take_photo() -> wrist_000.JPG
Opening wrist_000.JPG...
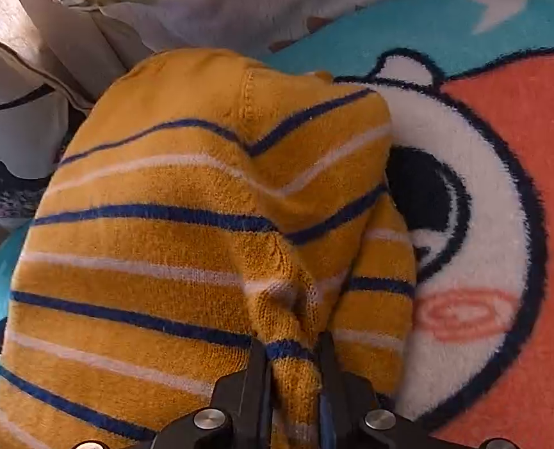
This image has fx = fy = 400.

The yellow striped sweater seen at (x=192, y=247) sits 0.12 m from the camera.
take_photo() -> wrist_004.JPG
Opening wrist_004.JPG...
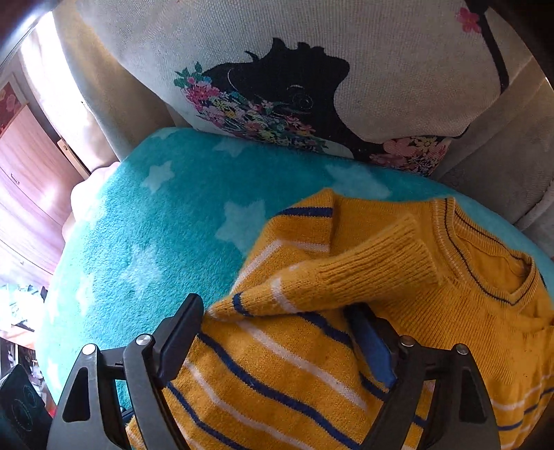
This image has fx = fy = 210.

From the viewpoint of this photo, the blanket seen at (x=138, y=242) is 0.19 m away.
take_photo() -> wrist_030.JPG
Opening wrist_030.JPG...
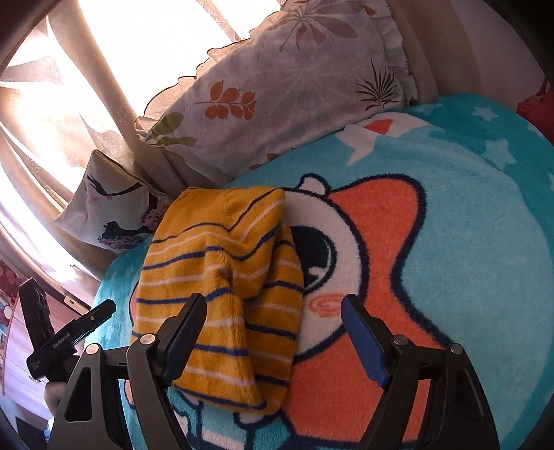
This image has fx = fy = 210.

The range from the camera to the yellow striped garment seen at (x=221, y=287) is 0.14 m.
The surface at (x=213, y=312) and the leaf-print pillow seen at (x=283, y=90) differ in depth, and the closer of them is the surface at (x=213, y=312).
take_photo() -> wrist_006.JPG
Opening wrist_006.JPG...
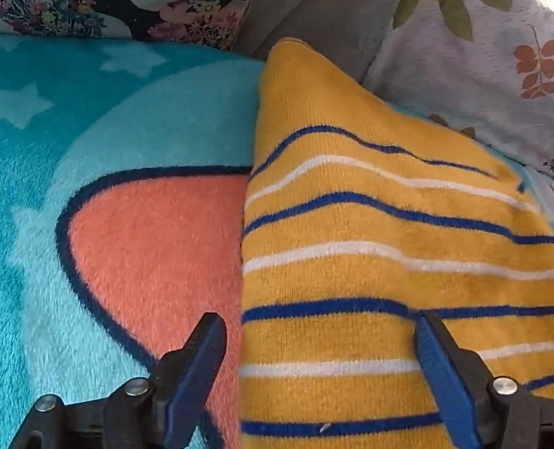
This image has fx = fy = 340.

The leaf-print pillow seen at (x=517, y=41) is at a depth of 0.23 m.
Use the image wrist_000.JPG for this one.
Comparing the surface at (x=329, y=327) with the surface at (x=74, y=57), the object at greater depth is the surface at (x=74, y=57).
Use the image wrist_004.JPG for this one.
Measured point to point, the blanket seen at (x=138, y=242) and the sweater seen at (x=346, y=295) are 0.20 m apart.
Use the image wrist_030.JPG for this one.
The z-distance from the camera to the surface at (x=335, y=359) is 0.13 m.
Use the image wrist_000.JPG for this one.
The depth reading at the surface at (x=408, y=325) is 0.13 m.
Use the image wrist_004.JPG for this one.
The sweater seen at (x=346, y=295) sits 0.08 m from the camera.
